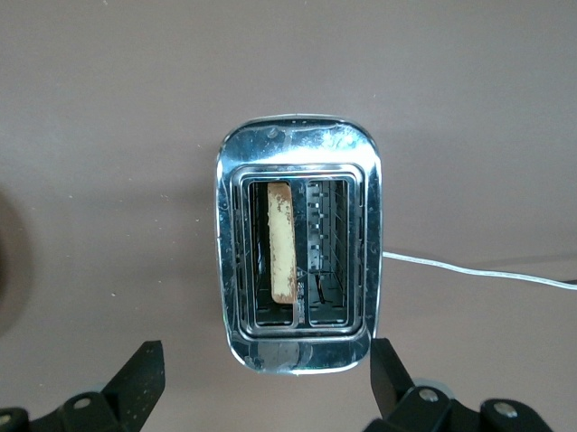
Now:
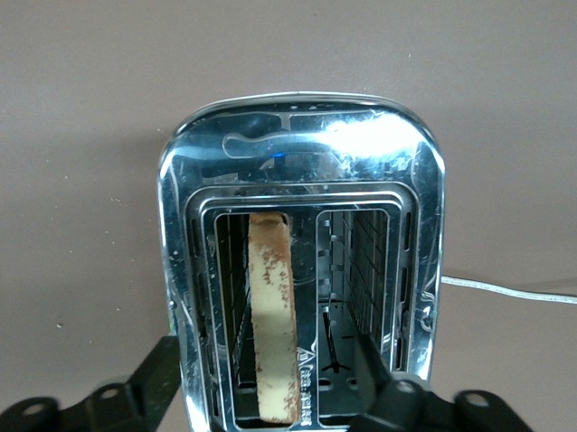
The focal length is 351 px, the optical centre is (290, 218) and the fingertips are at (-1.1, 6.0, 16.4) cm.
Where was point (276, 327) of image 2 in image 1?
[284, 234]
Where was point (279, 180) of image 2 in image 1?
[285, 162]
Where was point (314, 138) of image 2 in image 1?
[305, 138]
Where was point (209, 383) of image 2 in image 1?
[239, 295]
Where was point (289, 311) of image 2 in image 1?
[291, 226]
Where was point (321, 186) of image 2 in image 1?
[309, 166]
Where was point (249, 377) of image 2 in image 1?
[263, 304]
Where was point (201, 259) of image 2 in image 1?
[238, 211]
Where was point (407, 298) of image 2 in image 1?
[362, 236]
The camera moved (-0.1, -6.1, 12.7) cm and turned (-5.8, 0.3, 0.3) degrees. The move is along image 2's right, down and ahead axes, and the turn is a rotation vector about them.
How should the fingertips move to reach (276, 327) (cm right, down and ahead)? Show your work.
In image 1: (284, 234)
Lens distortion: small
Corrected for the turn = (284, 234) rotated by (5.8, -0.3, -0.3) degrees = (282, 198)
Disparity in y = 198 - 327 = -129 px
Pixels from centre = 198 - 218 = -20 px
Depth = (focal length × move down - pixels from centre × move ahead) / disparity = (351 × (-6.1) - (-20) × 12.7) / (-129) = (-2141.1 - (-254)) / (-129) = -1887.1 / (-129) = 14.6 cm
Right of the camera = (x - centre x) × depth / focal length = (276 - 290) × 14.6 / 351 = -0.6 cm
Down from the camera = (y - centre y) × depth / focal length = (327 - 218) × 14.6 / 351 = 4.5 cm
From the fingertips = (right, down, depth) - fingertips = (-0.6, 4.5, 14.6) - (-1.1, 6.0, 16.4) = (0.5, -1.5, -1.8) cm
Would closing now pinch that exact spot? maybe
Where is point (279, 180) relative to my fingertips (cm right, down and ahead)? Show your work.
In image 1: (285, 162)
Lens distortion: small
Corrected for the turn = (285, 162) rotated by (5.8, -0.3, -0.3) degrees = (283, 125)
Disparity in y = 125 - 180 = -55 px
Pixels from centre = 125 - 218 = -93 px
Depth = (focal length × move down - pixels from centre × move ahead) / disparity = (351 × (-6.1) - (-93) × 12.7) / (-55) = (-2141.1 - (-1181.1)) / (-55) = -960 / (-55) = 17.5 cm
Right of the camera = (x - centre x) × depth / focal length = (279 - 290) × 17.5 / 351 = -0.5 cm
Down from the camera = (y - centre y) × depth / focal length = (180 - 218) × 17.5 / 351 = -1.9 cm
From the fingertips = (right, down, depth) - fingertips = (-0.5, -1.9, 17.5) - (-1.1, 6.0, 16.4) = (0.6, -7.9, 1.1) cm
Would closing now pinch that exact spot? no
